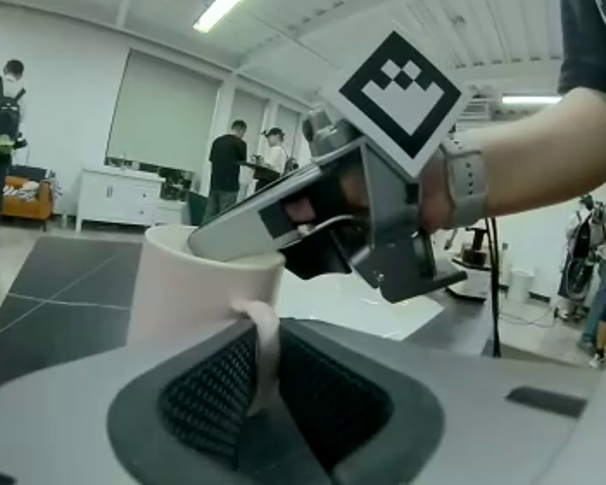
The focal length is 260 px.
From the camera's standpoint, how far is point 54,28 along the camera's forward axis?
1617 millimetres

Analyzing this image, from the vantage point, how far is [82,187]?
224.0cm

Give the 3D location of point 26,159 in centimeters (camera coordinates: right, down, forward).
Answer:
(-329.1, -86.2, 197.4)

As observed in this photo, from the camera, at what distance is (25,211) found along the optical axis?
1.774m

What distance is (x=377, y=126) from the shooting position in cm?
12.5

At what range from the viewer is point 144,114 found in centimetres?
294.6

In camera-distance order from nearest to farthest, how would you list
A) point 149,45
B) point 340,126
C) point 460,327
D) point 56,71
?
point 340,126
point 460,327
point 56,71
point 149,45

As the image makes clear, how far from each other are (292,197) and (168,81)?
4.151m

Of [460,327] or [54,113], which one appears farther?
[54,113]

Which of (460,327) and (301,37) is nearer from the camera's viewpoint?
(460,327)

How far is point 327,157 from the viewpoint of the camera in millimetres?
148

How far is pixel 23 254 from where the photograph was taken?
143.5 centimetres

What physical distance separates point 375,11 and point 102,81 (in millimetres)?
3384

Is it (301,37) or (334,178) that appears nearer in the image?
(334,178)

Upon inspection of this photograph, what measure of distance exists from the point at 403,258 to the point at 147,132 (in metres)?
3.988

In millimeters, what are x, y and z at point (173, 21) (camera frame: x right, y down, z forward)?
(-1591, -2820, 2328)

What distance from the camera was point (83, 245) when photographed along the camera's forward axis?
0.336m

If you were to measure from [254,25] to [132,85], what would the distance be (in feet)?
6.219

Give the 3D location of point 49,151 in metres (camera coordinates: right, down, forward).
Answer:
(-3.089, -1.012, 2.151)

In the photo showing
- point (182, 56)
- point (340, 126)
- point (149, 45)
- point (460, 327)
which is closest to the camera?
point (340, 126)

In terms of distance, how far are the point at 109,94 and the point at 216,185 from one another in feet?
6.572

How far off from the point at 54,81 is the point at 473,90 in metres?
5.696

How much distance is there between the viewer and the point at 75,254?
29.9cm
